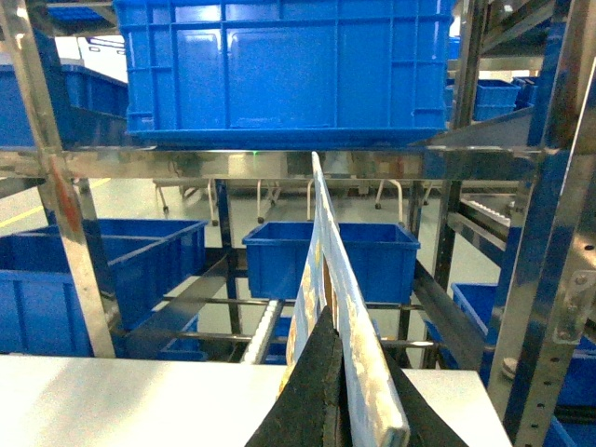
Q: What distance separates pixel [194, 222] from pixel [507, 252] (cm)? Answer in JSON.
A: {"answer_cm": 105.1}
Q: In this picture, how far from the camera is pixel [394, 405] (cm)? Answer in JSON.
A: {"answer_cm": 6.5}
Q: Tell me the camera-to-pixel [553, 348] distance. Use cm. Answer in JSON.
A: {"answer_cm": 53.7}
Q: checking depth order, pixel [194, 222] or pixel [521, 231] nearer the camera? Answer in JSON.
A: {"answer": "pixel [521, 231]"}
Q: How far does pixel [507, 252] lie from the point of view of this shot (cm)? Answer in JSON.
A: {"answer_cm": 55.7}
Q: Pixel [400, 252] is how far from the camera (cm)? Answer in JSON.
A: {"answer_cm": 100.1}
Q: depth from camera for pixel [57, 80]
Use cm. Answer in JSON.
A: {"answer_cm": 47.9}
